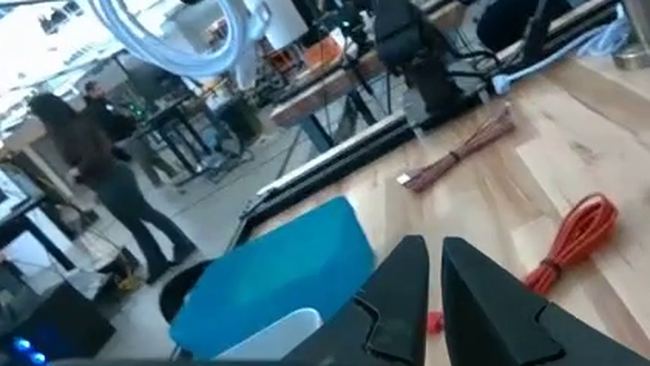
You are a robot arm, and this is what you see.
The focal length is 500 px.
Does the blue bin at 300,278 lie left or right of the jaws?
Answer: Left
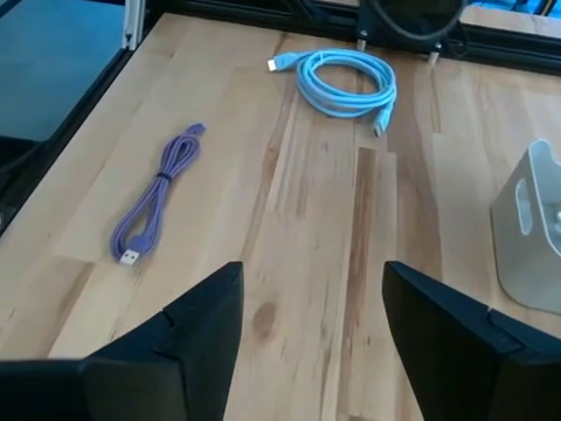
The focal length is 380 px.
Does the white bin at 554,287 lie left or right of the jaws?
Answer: Right
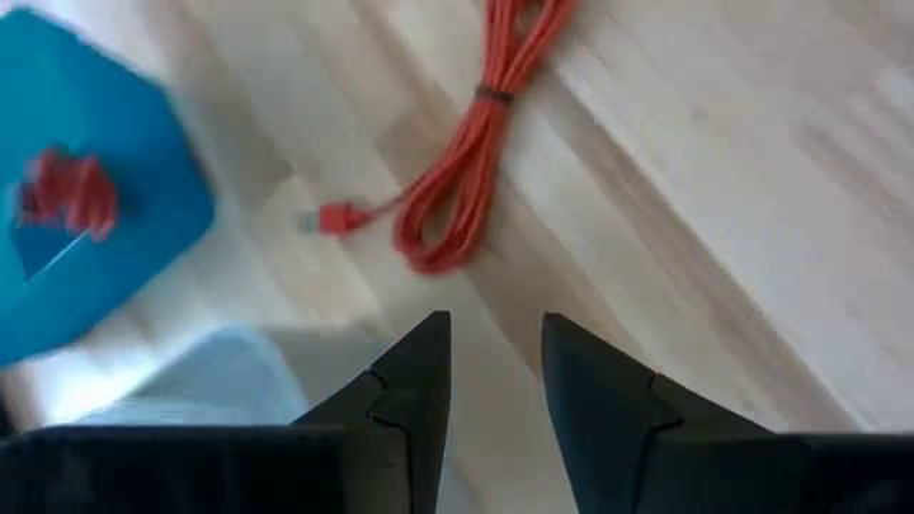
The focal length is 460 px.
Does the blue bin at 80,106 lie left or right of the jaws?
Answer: Left
